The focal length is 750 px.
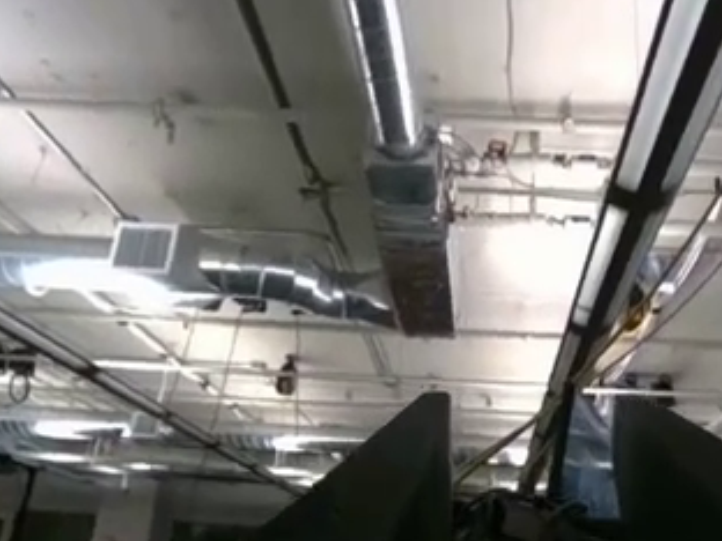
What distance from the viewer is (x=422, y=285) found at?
3.88m

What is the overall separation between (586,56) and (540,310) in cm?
194.6

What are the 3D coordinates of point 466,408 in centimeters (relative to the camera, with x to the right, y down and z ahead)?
(81.2, 104.8, 562.6)

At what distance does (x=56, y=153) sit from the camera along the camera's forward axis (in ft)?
12.12

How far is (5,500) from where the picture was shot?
5.60 meters

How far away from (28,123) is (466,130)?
6.328ft

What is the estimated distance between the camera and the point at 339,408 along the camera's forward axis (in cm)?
570.5

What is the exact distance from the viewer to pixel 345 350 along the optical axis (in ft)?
16.89

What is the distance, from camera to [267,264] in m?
4.13

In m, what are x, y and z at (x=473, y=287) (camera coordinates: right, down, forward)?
(0.632, 0.097, 4.119)

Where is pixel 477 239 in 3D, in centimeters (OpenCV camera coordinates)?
(58.8, -15.4, 368.7)

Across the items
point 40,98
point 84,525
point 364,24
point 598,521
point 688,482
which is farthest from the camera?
point 84,525

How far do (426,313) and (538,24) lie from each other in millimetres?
1939

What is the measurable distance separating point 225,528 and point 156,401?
1055mm

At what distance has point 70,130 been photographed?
139.73 inches

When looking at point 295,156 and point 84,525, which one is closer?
point 295,156

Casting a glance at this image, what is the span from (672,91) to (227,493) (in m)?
4.86

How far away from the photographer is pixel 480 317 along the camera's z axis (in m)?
4.46

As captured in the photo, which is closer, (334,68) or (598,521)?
(598,521)

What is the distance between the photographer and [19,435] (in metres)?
5.77

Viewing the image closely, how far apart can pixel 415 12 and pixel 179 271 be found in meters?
2.04

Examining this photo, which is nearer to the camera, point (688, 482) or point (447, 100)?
point (688, 482)

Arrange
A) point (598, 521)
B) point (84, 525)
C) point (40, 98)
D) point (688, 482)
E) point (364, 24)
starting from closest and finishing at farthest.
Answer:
point (688, 482) → point (598, 521) → point (364, 24) → point (40, 98) → point (84, 525)
